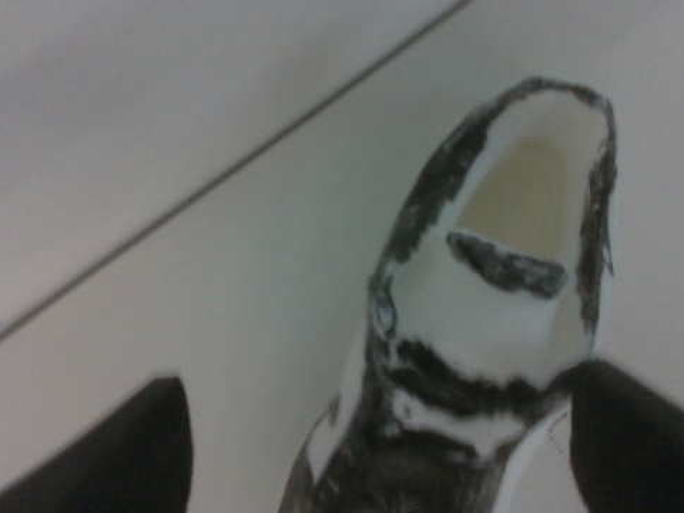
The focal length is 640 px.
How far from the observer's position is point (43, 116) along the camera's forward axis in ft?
0.553

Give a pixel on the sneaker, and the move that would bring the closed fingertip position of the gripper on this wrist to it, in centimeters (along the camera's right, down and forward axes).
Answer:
[489, 285], offset (2.2, -2.3, 1.4)

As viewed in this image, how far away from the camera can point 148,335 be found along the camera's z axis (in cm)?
21.4

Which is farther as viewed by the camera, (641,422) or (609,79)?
(609,79)

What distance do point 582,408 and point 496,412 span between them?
2.1 centimetres

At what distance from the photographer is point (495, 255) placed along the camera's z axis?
134 mm

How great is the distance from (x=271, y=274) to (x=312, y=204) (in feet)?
0.088

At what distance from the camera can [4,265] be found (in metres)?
0.203

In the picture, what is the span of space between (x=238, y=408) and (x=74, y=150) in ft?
0.295

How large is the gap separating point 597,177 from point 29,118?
0.510 feet

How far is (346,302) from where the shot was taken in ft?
0.673

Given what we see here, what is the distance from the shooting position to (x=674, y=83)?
0.660 feet

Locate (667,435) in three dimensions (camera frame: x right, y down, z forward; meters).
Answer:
(0.045, 0.025, 0.087)

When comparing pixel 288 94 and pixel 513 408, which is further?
pixel 288 94

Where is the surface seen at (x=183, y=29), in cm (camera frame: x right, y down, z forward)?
(-4.2, -6.0, 17.2)

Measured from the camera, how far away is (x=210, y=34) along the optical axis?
7.03 inches

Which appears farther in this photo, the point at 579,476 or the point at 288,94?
the point at 288,94

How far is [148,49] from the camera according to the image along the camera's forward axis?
17.0 centimetres
